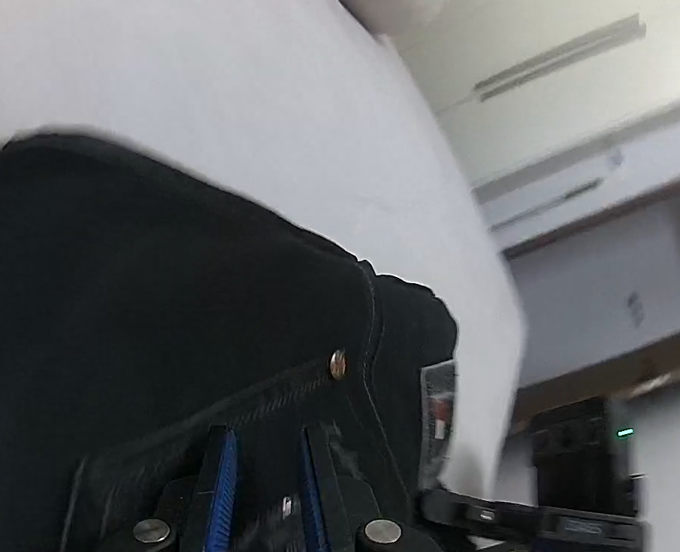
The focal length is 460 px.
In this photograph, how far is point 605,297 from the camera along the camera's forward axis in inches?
117.22

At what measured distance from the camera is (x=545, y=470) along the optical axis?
1.032 feet

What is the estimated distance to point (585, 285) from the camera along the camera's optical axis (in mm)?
3047

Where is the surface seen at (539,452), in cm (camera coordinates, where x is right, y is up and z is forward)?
(16.2, -13.2, 32.5)

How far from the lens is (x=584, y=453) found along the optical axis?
0.951 ft

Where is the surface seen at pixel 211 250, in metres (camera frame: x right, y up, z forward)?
(-0.041, 0.009, 0.145)

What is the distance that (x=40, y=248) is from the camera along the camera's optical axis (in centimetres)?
10.0

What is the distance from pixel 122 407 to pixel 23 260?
0.046 metres

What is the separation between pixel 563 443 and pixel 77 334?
1.094ft

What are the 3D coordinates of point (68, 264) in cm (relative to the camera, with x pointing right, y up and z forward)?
(-6.9, 0.4, 10.5)

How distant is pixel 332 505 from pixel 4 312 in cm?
8.8

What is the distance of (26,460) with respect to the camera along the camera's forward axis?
3.32 inches

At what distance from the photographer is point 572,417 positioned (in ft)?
1.021

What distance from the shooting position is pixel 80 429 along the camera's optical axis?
0.096m

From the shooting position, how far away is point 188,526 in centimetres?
7.4
